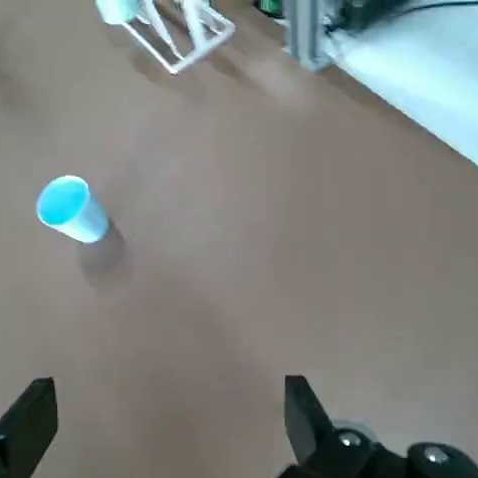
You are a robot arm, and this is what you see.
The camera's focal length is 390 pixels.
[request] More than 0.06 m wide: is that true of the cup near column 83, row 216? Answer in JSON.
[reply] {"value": true}
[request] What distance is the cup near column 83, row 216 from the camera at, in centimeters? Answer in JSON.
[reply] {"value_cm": 51.3}
